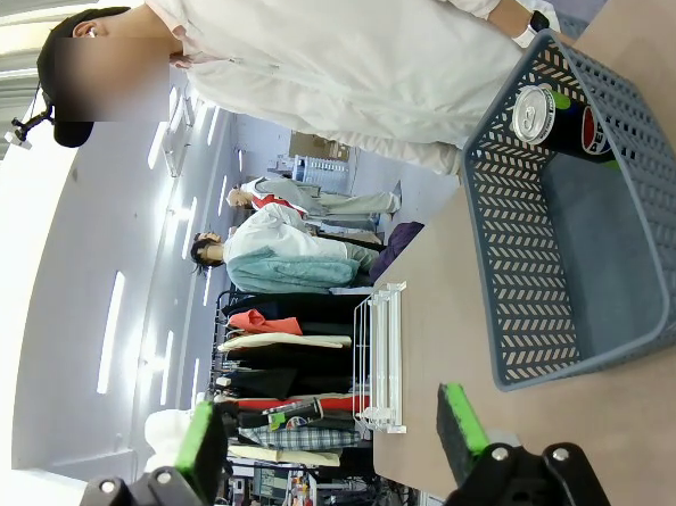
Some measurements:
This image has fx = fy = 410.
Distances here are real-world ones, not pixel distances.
Q: distance between the point at (483, 30) and the point at (389, 30)? Round it. Best guess: 14 centimeters.
Tell me the distance between the camera and the point at (483, 30). Round it. About 53 centimeters.
Report the depth value at the point at (371, 73). Round it. It's roughly 59 centimeters from the lens.
I want to know how far the point at (426, 98) is from the camera. Round it. 63 centimeters or so.
Depth of the point at (415, 85) from the viewer? Round it. The depth is 61 centimeters.
